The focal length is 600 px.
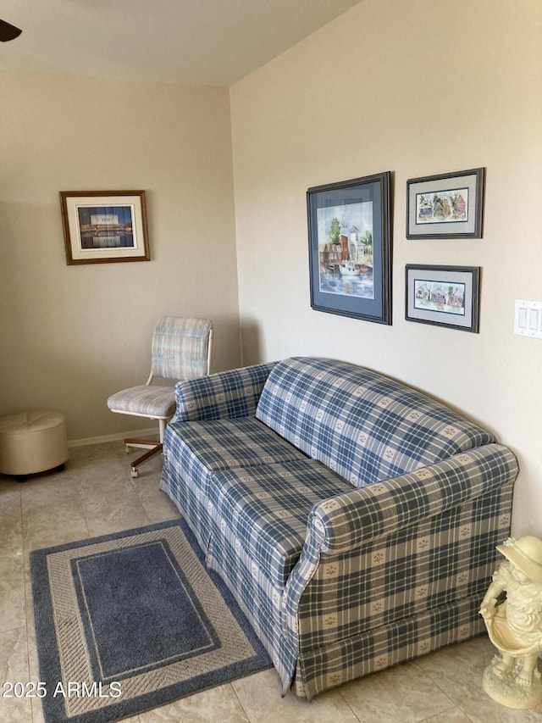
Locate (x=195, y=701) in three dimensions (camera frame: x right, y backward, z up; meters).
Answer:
(-0.25, -2.01, -1.14)

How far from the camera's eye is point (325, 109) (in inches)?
126

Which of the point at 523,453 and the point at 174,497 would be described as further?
the point at 174,497

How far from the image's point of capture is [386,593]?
205 centimetres

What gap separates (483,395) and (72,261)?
9.59 feet

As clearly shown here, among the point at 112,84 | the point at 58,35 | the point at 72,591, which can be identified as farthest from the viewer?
the point at 112,84

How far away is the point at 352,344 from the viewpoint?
324 cm

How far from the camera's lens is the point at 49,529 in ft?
10.4

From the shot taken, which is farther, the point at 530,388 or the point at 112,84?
the point at 112,84

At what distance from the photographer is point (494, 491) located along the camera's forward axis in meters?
2.18

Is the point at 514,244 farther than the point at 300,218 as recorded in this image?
No

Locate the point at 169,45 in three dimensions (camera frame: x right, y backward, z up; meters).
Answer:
(-0.57, -3.34, 1.77)

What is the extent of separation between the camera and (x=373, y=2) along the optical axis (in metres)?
2.72

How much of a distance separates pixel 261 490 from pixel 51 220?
8.38 feet

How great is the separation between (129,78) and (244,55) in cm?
89

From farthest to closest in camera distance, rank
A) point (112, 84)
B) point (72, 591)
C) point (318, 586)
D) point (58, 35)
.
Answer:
point (112, 84) > point (58, 35) > point (72, 591) > point (318, 586)

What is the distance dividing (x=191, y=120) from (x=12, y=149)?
1.23 m

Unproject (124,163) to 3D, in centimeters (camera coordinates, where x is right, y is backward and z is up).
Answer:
(-102, -415, 137)

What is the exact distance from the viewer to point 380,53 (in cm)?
272

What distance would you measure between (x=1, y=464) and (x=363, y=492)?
2674 mm

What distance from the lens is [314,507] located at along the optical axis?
1.92 meters

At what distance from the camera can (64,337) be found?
13.7ft

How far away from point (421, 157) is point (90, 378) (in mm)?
2806
